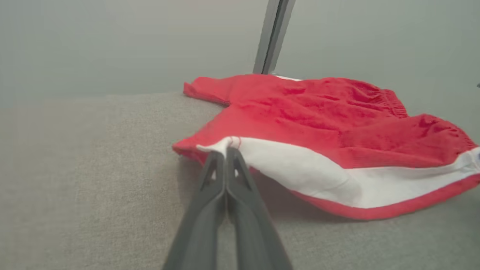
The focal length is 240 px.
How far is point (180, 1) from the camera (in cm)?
49.6
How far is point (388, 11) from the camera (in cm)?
63.0
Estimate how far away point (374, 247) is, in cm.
18.4
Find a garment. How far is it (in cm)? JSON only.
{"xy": [372, 162], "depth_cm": 22.4}
